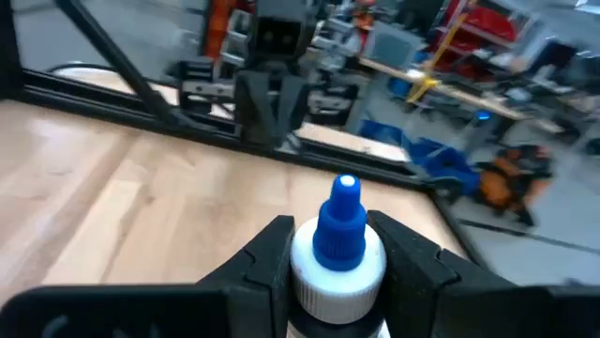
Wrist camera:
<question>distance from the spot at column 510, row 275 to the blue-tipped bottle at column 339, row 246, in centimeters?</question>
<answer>234.0 centimeters</answer>
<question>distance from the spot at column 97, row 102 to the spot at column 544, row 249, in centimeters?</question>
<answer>295.2 centimeters</answer>
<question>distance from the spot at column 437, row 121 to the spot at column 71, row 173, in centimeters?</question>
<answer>409.5 centimeters</answer>
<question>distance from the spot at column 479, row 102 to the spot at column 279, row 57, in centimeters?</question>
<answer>242.3 centimeters</answer>
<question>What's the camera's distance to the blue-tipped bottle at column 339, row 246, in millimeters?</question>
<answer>73 millimeters</answer>
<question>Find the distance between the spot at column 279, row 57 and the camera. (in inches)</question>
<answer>12.3 inches</answer>
